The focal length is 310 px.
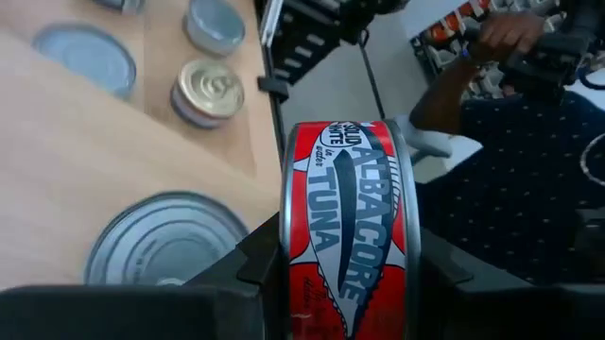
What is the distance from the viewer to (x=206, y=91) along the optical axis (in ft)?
1.24

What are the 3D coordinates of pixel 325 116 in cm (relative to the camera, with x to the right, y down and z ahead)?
(14.2, -39.3, 211.4)

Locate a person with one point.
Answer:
(510, 142)

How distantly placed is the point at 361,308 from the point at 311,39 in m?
0.71

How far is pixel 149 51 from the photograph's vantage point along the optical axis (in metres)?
0.39

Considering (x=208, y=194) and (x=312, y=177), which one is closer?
(x=312, y=177)

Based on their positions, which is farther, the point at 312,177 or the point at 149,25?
the point at 149,25

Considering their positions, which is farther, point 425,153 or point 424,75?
point 424,75

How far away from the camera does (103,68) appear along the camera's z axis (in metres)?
0.32

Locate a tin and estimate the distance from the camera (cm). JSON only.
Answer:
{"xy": [166, 246], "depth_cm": 15.5}

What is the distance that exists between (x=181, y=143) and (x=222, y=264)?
171mm

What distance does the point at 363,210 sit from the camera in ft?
0.25

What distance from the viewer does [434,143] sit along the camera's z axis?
1.01 m

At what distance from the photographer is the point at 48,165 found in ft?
0.53

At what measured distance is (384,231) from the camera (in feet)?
0.24

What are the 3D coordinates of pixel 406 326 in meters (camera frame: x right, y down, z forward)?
(0.024, 0.037, 0.073)

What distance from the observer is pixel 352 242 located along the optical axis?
0.07 meters

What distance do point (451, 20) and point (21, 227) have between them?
414.1cm

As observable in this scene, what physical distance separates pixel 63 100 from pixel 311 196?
18.2 cm
